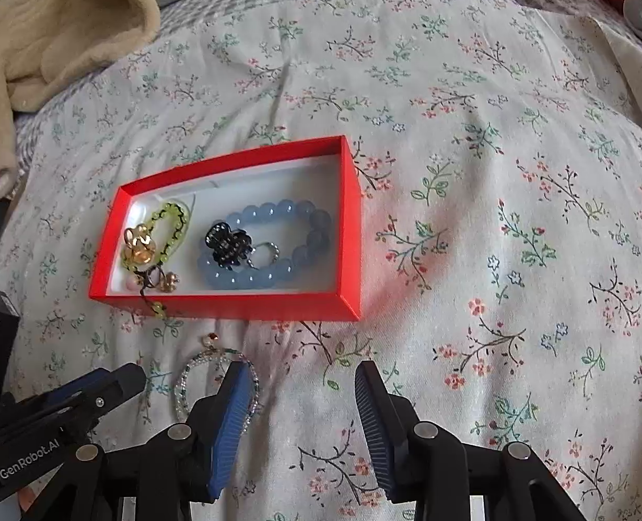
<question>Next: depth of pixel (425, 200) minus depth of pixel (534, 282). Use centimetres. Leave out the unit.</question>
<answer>4</answer>
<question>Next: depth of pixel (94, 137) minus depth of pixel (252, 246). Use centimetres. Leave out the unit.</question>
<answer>21</answer>
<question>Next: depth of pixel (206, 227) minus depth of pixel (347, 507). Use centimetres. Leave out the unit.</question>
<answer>6</answer>
